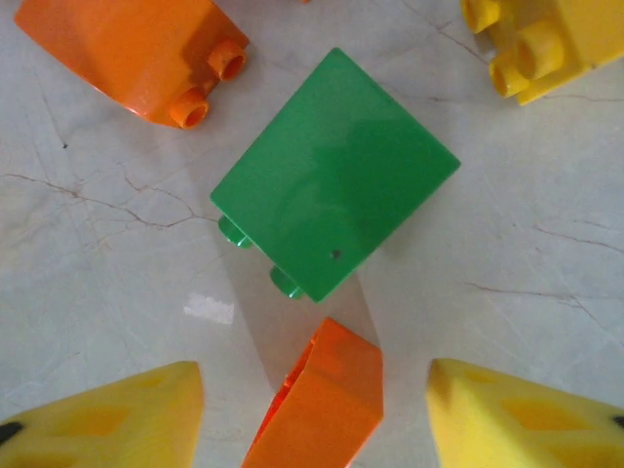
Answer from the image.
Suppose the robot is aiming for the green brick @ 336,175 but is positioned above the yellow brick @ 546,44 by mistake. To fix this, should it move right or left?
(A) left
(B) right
(A) left
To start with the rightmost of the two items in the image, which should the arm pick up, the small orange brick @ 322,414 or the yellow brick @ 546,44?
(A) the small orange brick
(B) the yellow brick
(B) the yellow brick
